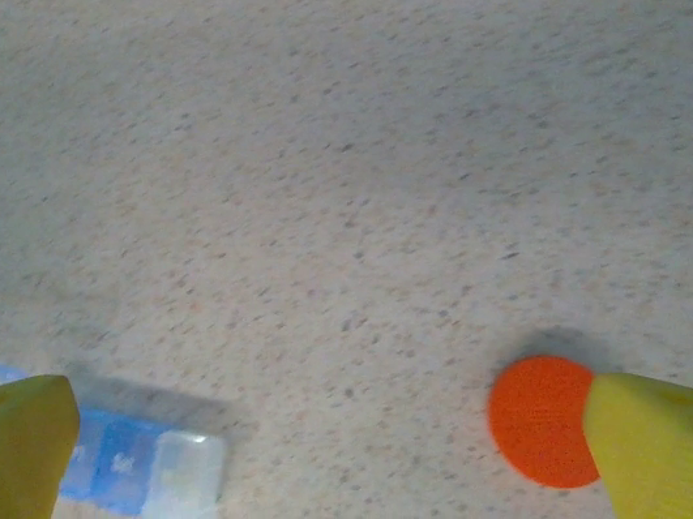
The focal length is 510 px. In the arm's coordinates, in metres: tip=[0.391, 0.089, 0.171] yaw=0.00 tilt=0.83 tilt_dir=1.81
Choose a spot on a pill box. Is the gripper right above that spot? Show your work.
Pill box: at (144, 467)
Where the gripper would land: (414, 393)
Gap right in the picture ≈ -0.128 m
Gap up in the picture ≈ -0.033 m
Picture right, in the arm's axes = (cos(yaw), sin(yaw)) = (cos(0.00), sin(0.00)) = (1.000, 0.000)
Picture up, in the arm's axes = (-sin(yaw), cos(yaw)) = (0.000, 1.000)
Move = gap right × picture right + gap up × picture up = -0.128 × (1.000, 0.000) + (-0.033) × (0.000, 1.000) = (-0.128, -0.033) m
Goal = tip + move = (0.391, 0.089) + (-0.128, -0.033) = (0.263, 0.056) m
Length of the move = √((-0.128)² + (-0.033)²) = 0.132 m
Lined up (within 0.02 m)? 0.132 ≥ 0.02, so no
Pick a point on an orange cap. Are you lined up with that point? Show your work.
Orange cap: at (540, 420)
Where the gripper would land: (414, 393)
Gap right in the picture ≈ 0.052 m
Gap up in the picture ≈ -0.011 m
Picture right, in the arm's axes = (cos(yaw), sin(yaw)) = (cos(0.00), sin(0.00)) = (1.000, 0.000)
Picture up, in the arm's axes = (-sin(yaw), cos(yaw)) = (0.000, 1.000)
Move = gap right × picture right + gap up × picture up = 0.052 × (1.000, 0.000) + (-0.011) × (0.000, 1.000) = (0.052, -0.011) m
Goal = tip + move = (0.391, 0.089) + (0.052, -0.011) = (0.443, 0.078) m
Length of the move = √(0.052² + (-0.011)²) = 0.053 m
Lined up (within 0.02 m)? 0.053 ≥ 0.02, so no
